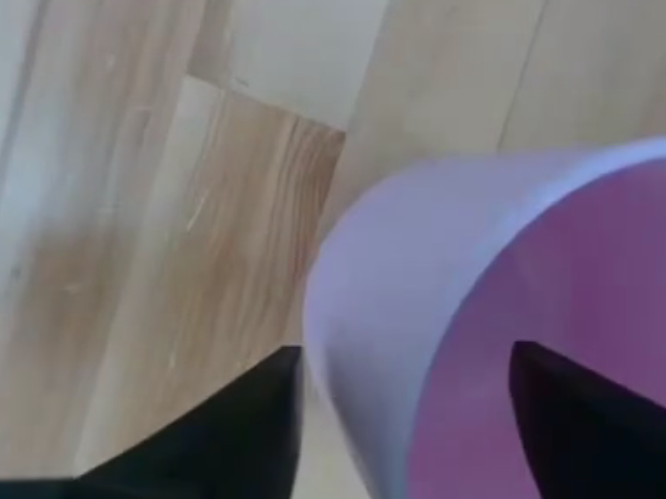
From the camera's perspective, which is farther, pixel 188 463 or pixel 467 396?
pixel 467 396

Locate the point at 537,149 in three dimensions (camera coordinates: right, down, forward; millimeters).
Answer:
(61, -30, 168)

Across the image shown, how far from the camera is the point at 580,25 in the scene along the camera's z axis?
0.17 metres

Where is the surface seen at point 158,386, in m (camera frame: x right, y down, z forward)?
(-0.047, 0.037, 0.152)

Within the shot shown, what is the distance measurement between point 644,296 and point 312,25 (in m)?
0.11

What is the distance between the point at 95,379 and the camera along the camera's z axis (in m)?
0.15

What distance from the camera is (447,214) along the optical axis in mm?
87

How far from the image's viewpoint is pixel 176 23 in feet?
0.47

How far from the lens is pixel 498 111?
164mm

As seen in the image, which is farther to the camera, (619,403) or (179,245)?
(179,245)

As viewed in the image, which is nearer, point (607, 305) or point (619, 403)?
point (619, 403)

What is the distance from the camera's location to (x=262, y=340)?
157 millimetres

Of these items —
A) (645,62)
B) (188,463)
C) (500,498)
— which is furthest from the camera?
(645,62)

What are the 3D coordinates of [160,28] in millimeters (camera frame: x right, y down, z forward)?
(-42, -54, 142)

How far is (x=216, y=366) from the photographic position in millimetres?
155

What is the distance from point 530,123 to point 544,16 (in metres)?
0.03

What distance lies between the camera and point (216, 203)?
0.15 meters

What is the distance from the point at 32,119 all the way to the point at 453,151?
0.11 m

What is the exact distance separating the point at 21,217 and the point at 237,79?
0.06 metres

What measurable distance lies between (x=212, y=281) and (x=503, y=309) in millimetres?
82

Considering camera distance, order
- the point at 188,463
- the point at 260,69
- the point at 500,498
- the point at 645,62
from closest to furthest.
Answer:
the point at 188,463
the point at 500,498
the point at 260,69
the point at 645,62

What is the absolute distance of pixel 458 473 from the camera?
13.0cm

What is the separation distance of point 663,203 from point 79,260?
134mm
